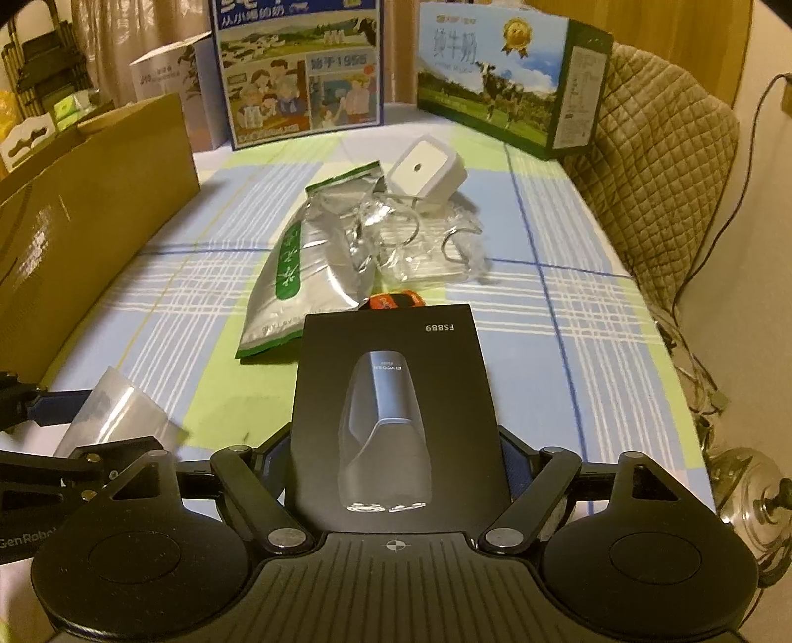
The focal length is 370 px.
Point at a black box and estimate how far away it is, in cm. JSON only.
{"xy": [397, 443], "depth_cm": 11.4}
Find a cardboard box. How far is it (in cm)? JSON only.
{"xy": [520, 76], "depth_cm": 36.0}
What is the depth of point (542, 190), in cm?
35.9
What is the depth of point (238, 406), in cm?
19.2
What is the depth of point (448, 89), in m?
0.469
